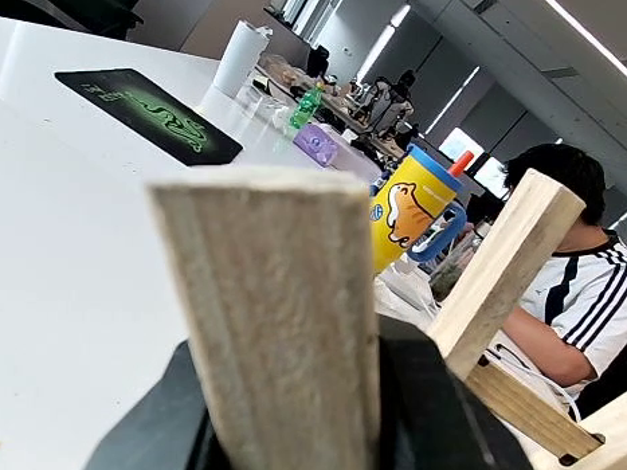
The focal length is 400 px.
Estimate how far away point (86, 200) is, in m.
0.368
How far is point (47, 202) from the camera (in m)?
0.335
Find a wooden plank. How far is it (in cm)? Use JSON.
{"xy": [269, 242], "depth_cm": 5.4}
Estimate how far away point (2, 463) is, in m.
0.183
